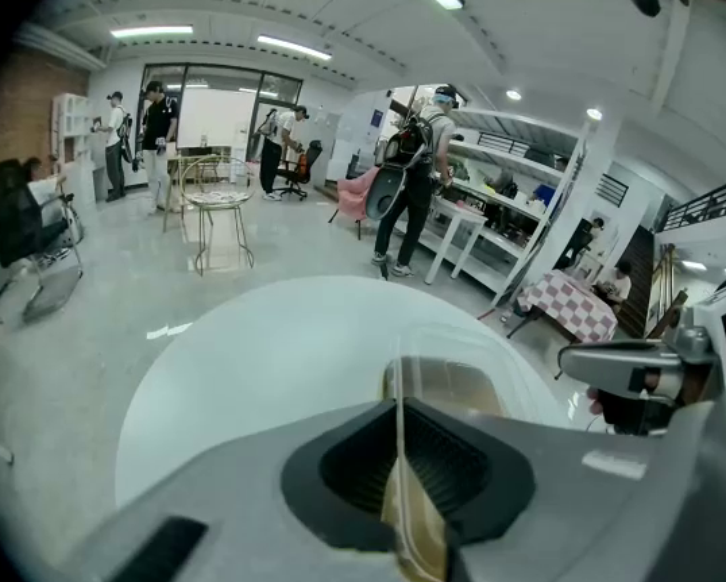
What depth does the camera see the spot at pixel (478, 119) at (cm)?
178.6 cm

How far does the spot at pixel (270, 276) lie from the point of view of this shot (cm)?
148.8 cm

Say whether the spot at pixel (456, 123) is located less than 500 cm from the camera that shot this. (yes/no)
yes

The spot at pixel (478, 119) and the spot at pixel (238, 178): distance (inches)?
167.9 in

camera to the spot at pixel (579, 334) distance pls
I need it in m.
0.939 m

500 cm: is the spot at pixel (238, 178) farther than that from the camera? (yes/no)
no

